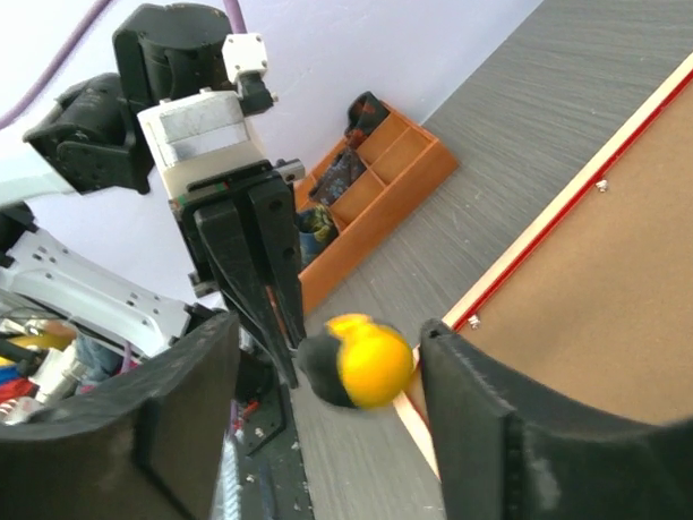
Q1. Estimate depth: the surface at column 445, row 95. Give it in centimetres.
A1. 85.2 centimetres

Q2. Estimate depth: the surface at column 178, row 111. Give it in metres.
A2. 0.221 metres

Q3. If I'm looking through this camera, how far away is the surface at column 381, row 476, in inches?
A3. 17.3 inches

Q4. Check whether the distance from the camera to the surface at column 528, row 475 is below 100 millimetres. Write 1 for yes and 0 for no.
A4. 1

